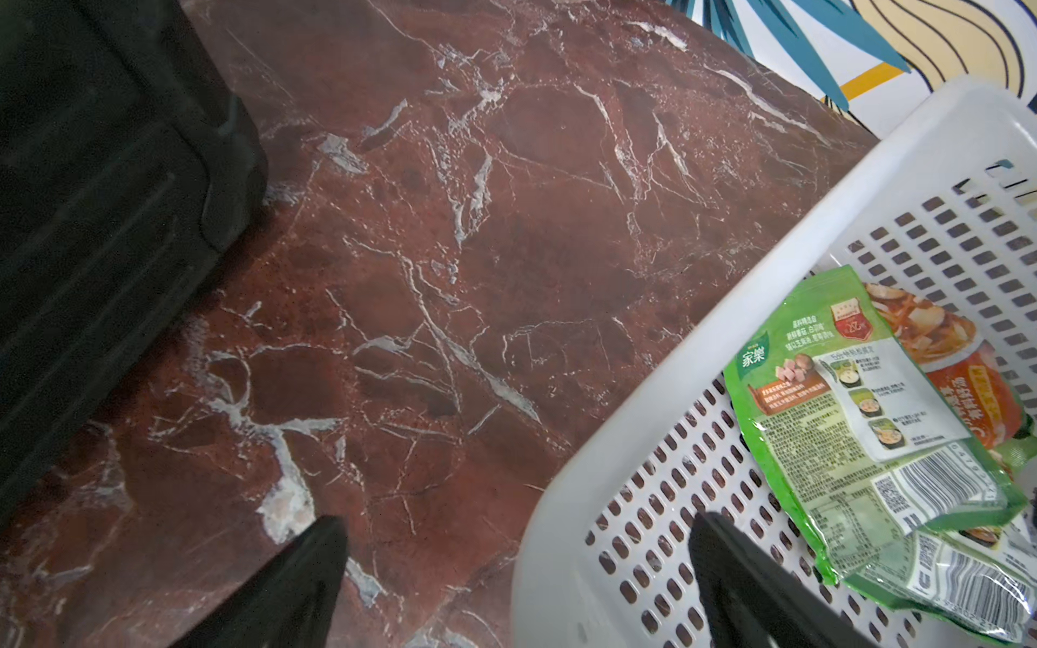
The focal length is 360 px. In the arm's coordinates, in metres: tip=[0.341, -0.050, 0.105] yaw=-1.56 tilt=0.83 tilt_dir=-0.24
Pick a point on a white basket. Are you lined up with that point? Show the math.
White basket: at (927, 217)
Going straight down, the gripper lands at: (518, 527)
Gap right in the picture ≈ 0.269 m
Gap up in the picture ≈ 0.148 m
Picture right, in the arm's axes = (cos(yaw), sin(yaw)) = (cos(-1.56), sin(-1.56)) = (0.011, -1.000)
Picture up, in the arm's axes = (-sin(yaw), cos(yaw)) = (1.000, 0.011)
Move = gap right · picture right + gap up · picture up = 0.269 · (0.011, -1.000) + 0.148 · (1.000, 0.011) = (0.151, -0.267) m
New position = tip + move = (0.341, -0.050) + (0.151, -0.267) = (0.492, -0.317) m
Length of the move = √(0.151² + (-0.267)²) = 0.307 m
Lined up (within 0.02 m)? 0.307 ≥ 0.02, so no
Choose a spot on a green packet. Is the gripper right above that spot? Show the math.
Green packet: at (873, 462)
Going straight down, the gripper lands at: (518, 527)
Gap right in the picture ≈ 0.212 m
Gap up in the picture ≈ 0.014 m
Picture right, in the arm's axes = (cos(yaw), sin(yaw)) = (cos(-1.56), sin(-1.56)) = (0.011, -1.000)
Picture up, in the arm's axes = (-sin(yaw), cos(yaw)) = (1.000, 0.011)
Move = gap right · picture right + gap up · picture up = 0.212 · (0.011, -1.000) + 0.014 · (1.000, 0.011) = (0.016, -0.212) m
New position = tip + move = (0.341, -0.050) + (0.016, -0.212) = (0.357, -0.262) m
Length of the move = √(0.016² + (-0.212)²) = 0.213 m
Lined up (within 0.02 m)? 0.213 ≥ 0.02, so no
